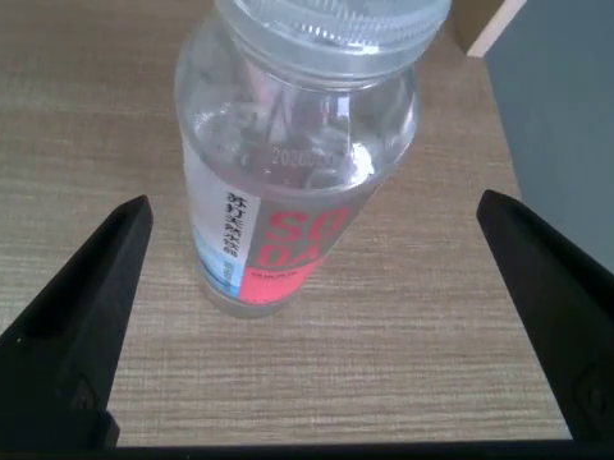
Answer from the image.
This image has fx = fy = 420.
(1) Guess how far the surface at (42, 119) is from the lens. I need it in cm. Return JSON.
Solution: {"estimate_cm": 23.7}
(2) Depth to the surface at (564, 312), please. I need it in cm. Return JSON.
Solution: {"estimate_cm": 8.7}
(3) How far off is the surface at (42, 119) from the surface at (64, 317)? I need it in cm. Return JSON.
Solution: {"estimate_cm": 21.4}
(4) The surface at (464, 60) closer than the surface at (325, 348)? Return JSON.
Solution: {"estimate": false}
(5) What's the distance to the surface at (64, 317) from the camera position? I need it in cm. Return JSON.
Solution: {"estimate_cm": 7.5}
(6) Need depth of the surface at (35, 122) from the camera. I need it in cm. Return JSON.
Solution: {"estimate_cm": 23.6}
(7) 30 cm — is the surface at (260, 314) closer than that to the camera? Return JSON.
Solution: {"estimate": true}
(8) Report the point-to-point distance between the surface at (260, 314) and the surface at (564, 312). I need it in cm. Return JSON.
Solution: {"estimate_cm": 14.4}
